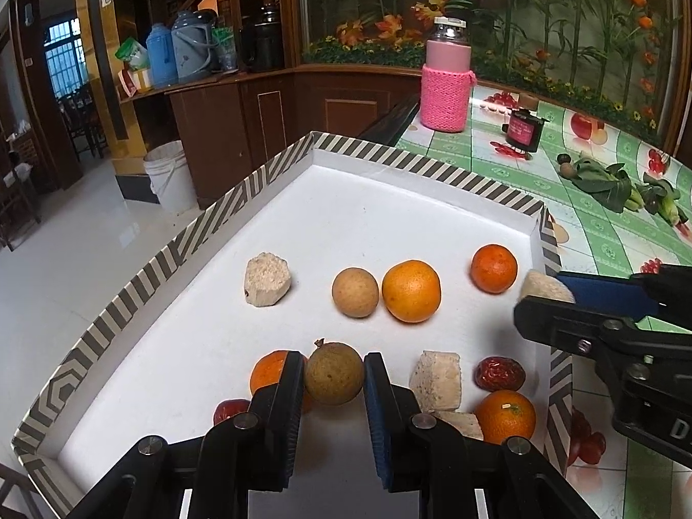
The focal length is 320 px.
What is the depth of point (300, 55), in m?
1.104
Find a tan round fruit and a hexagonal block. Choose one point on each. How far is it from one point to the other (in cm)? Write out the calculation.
Tan round fruit: at (355, 291), depth ~ 16.7 cm
Hexagonal block: at (267, 278), depth ~ 17.4 cm
Difference across the image ~ 4.9 cm
Depth difference = 17.4 - 16.7 = 0.7 cm
Total distance = sqrt(difference across the image**2 + depth difference**2) = sqrt(4.9**2 + 0.7**2) = 4.9 cm
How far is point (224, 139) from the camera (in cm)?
129.6
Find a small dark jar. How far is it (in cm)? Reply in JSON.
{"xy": [523, 130], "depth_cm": 37.8}
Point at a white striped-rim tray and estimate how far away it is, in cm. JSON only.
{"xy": [172, 255], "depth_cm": 16.5}
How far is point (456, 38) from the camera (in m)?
0.324
